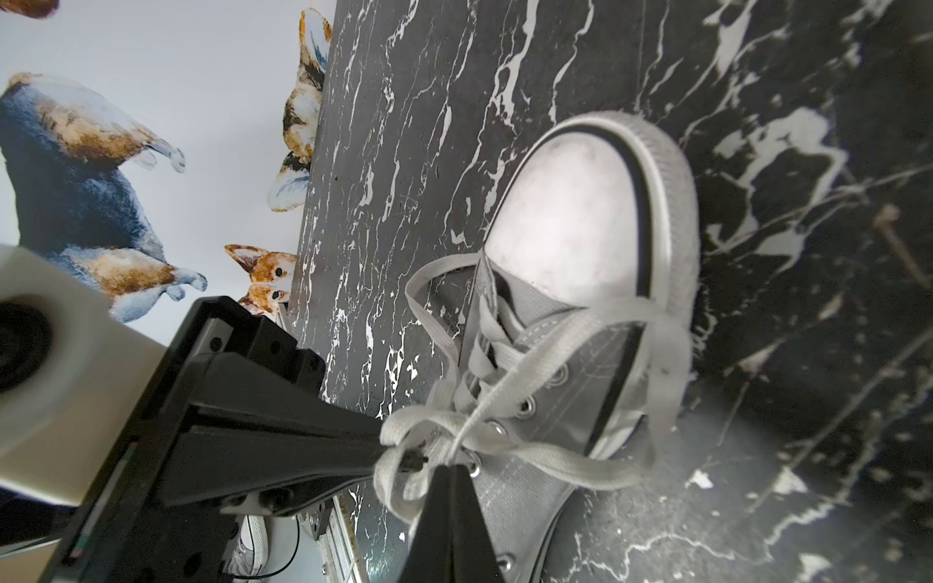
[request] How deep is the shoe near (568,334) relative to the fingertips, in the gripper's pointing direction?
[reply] 1.5 centimetres.
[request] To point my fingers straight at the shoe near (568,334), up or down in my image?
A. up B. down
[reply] A
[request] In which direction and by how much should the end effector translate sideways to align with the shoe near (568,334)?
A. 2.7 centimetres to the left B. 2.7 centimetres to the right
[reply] B
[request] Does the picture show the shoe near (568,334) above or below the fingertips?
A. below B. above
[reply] B
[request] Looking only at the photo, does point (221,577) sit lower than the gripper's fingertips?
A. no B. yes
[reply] B
